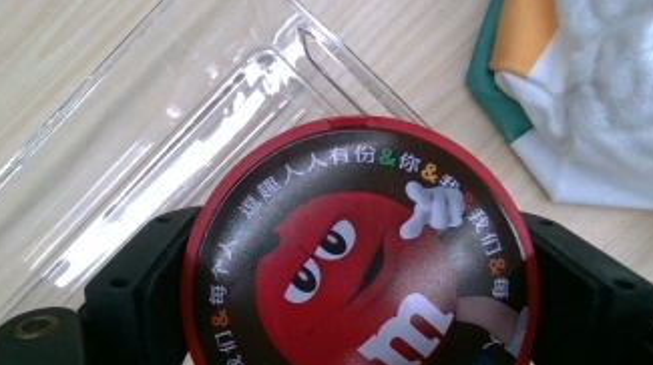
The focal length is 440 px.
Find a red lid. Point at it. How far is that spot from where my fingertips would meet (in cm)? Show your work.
Where the fingertips would meet: at (358, 244), depth ≈ 11.2 cm
Red lid: at (358, 283), depth ≈ 8.0 cm
Forward = object depth − fingertip depth = 8.0 − 11.2 = -3.2 cm
Right of the fingertips ≈ -0.3 cm
Down from the fingertips ≈ 0.7 cm
Distance = √(forward² + right² + down²) = √((-3.2)² + (-0.3)² + 0.7²) = 3.3 cm
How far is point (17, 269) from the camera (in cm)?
23.4
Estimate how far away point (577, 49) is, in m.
0.163
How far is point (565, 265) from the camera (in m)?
0.078
